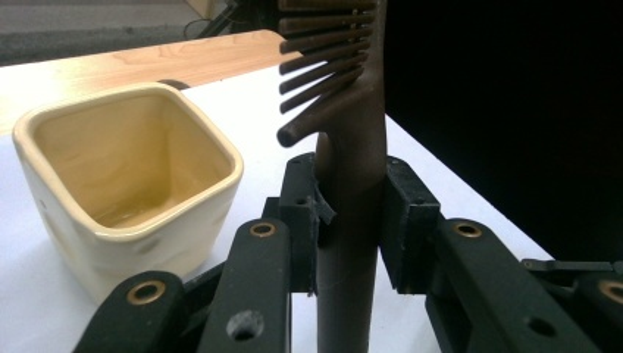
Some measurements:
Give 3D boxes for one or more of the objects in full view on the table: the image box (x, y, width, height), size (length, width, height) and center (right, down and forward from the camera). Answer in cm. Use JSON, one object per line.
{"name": "cream ceramic cup", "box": [13, 82, 229, 221], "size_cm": [8.4, 8.3, 11.1], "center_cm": [-10.3, 2.1, 19.1]}

